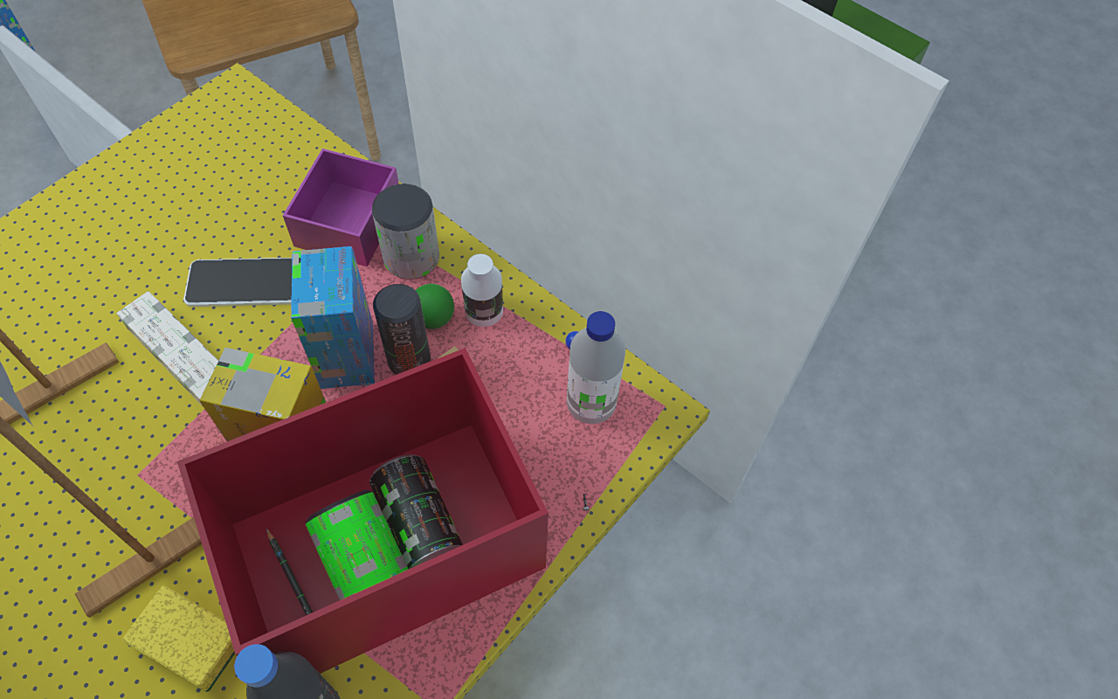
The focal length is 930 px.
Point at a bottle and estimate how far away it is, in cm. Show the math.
Position in the image: (595, 370)
Endpoints: (568, 364), (622, 370)
Size in the image = √((622 − 568)² + (370 − 364)²) = 54 px
Real size ≈ 5.9 cm
Distance = focal length × real size ÷ size in the image = 930 × 5.9 ÷ 54 = 101.6 cm
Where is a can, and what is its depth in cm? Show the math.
Position in the image: (406, 231)
Endpoints: (397, 185), (416, 278)
Size in the image = √((416 − 397)² + (278 − 185)²) = 95 px
Real size ≈ 12.3 cm
Distance = focal length × real size ÷ size in the image = 930 × 12.3 ÷ 95 = 120.4 cm
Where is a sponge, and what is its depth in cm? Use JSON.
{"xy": [182, 638], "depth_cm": 94.2}
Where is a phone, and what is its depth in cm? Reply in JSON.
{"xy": [239, 282], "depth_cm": 119.1}
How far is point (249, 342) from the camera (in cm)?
115.6
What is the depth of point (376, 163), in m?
1.224
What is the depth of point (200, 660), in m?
0.932
